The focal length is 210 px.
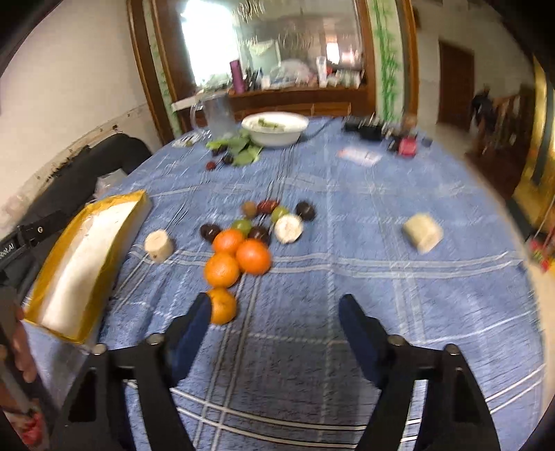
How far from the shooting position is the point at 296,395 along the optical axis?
0.122 m

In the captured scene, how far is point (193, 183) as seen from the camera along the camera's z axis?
0.380 meters

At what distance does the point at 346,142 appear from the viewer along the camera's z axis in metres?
0.431

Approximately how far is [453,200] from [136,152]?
157.6cm

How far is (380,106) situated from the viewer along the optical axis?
3.082 feet

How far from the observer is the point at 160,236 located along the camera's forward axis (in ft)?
0.785

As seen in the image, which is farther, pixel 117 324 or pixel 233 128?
pixel 233 128

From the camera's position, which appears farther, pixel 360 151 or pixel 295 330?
pixel 360 151

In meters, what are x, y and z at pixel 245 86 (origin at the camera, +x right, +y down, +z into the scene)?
(-0.166, -0.879, 0.991)

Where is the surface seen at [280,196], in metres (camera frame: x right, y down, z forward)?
(0.009, -0.061, 0.300)

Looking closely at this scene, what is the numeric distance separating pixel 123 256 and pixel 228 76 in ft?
4.611

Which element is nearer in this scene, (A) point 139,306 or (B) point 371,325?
(B) point 371,325

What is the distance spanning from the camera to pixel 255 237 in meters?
0.223

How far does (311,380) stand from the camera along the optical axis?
0.129 metres

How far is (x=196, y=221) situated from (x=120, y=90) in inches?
67.42

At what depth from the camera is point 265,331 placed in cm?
16.6

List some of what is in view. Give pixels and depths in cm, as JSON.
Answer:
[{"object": "checked blue cloth", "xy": [347, 278], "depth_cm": 19.1}]

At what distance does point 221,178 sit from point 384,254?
0.299 metres
